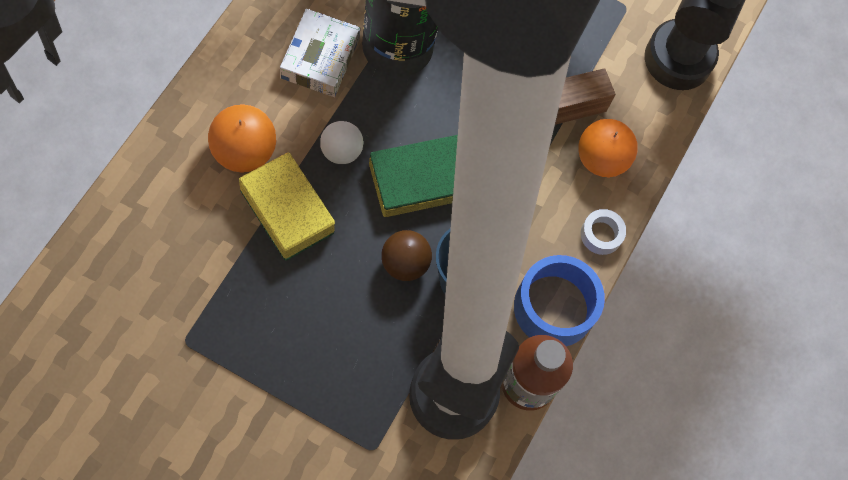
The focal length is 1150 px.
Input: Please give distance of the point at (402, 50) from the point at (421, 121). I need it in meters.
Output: 0.09 m
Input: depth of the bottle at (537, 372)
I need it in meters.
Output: 1.17 m
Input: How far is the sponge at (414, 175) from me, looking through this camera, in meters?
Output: 1.32 m
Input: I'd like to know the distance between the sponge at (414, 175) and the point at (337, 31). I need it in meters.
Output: 0.21 m
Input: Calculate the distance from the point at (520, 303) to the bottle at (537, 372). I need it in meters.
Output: 0.12 m
